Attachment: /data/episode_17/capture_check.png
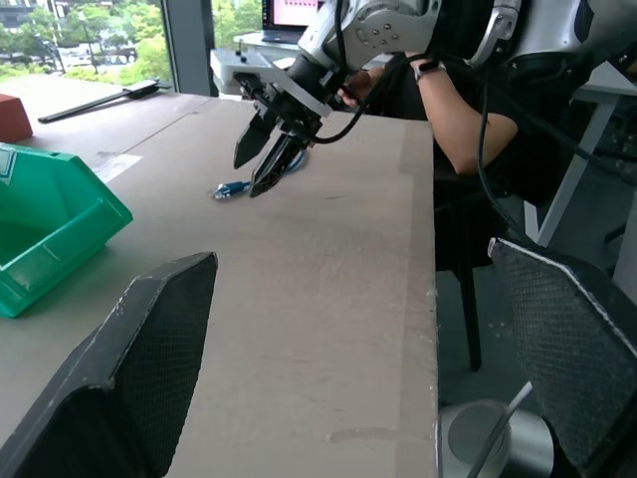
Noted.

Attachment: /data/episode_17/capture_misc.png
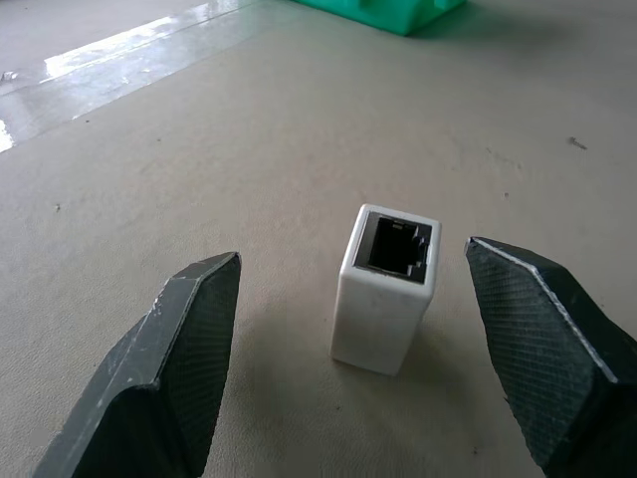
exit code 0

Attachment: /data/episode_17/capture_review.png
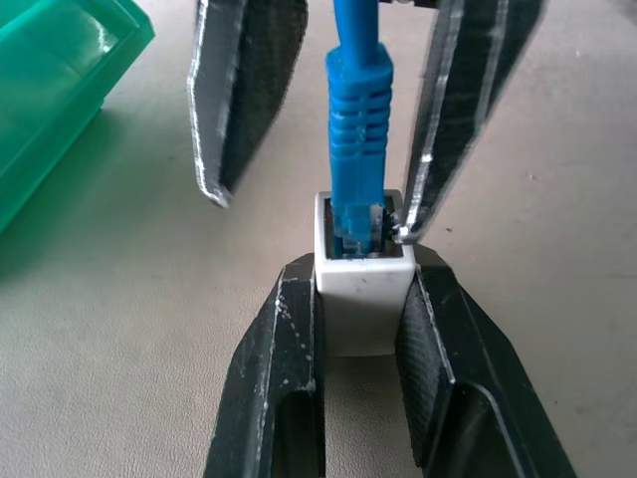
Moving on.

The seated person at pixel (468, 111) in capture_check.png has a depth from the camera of 0.675 meters.
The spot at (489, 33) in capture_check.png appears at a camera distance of 0.300 meters.
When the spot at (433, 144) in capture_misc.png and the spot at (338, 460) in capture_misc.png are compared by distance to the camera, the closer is the spot at (338, 460) in capture_misc.png.
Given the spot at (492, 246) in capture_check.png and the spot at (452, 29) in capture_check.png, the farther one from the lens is the spot at (452, 29) in capture_check.png.
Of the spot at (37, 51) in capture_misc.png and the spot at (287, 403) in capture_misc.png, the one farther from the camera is the spot at (37, 51) in capture_misc.png.
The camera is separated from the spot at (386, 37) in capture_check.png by 0.322 meters.
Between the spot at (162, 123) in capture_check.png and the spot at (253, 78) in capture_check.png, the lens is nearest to the spot at (253, 78) in capture_check.png.
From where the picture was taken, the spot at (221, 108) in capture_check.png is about 0.685 meters away.
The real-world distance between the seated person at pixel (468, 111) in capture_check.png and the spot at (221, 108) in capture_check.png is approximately 0.429 meters.
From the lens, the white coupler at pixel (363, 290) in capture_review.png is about 0.075 meters away.
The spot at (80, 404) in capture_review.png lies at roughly 0.085 meters from the camera.
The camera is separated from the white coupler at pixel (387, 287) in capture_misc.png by 0.077 meters.
